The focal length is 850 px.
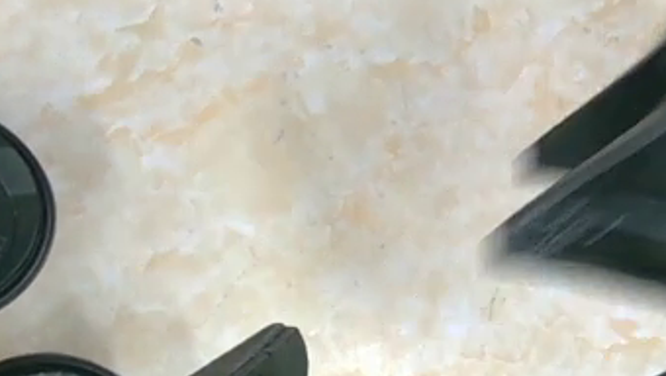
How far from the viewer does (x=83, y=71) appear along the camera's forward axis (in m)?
0.486

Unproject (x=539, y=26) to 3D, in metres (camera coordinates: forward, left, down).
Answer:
(0.591, -0.147, -0.115)

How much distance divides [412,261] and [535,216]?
287 mm

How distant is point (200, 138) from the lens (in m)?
0.500

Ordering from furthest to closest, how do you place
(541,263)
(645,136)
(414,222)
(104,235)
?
(414,222)
(104,235)
(541,263)
(645,136)

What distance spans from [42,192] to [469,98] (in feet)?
0.932

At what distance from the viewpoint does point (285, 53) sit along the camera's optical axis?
525 millimetres

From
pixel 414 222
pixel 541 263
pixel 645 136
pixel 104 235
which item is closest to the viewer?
pixel 645 136

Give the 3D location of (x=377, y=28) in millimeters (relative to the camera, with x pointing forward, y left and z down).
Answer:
(548, -30, -101)

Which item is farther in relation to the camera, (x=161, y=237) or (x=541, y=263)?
(x=161, y=237)

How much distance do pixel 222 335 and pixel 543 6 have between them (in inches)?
12.50

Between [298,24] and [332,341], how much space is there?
19.1cm

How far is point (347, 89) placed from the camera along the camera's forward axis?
0.534 m

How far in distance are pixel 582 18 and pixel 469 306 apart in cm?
23.3

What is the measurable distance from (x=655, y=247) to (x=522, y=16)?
0.381m

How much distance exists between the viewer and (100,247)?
0.474m

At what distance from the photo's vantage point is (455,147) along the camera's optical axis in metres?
0.554

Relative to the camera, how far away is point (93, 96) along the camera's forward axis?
1.591ft

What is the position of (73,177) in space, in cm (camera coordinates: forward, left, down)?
(47.6, 13.0, -0.5)

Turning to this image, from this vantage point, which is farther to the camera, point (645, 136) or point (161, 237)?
point (161, 237)

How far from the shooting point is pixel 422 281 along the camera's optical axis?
1.746 feet

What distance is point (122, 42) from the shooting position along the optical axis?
495 millimetres

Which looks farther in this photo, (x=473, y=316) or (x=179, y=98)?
(x=473, y=316)
